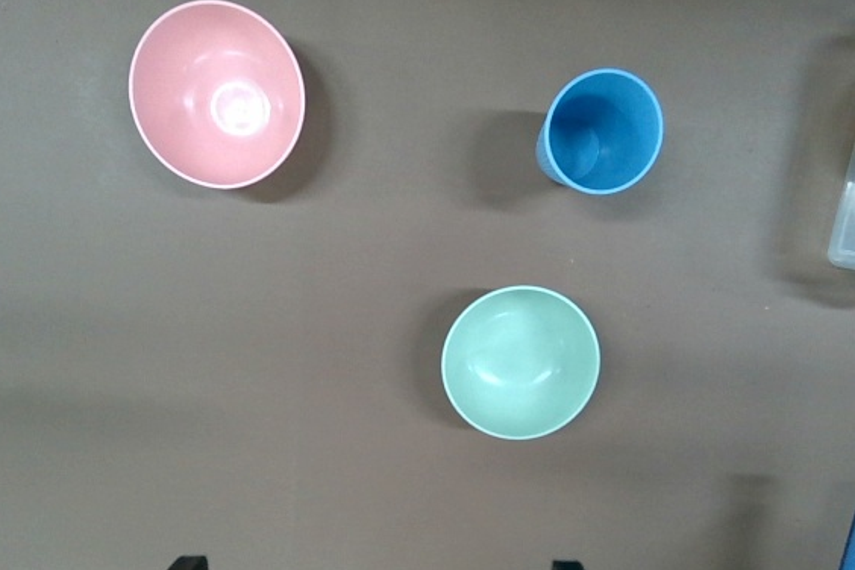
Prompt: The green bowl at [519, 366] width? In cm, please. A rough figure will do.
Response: 13 cm

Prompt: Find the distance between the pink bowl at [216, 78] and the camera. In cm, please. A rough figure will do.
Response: 48 cm

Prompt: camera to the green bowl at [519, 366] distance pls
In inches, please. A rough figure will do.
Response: 22 in

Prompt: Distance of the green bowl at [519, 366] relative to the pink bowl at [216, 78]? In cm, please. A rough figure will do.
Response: 36 cm

